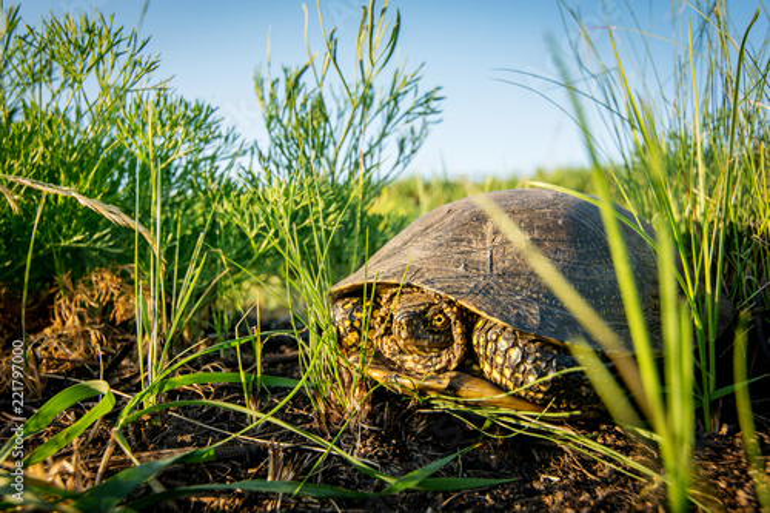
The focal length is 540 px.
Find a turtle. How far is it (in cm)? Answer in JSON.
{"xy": [493, 301], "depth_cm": 20.7}
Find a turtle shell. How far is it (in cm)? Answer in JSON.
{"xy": [505, 273], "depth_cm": 22.1}
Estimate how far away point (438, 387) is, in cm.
19.9
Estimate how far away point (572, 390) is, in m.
0.20
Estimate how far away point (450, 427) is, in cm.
20.3
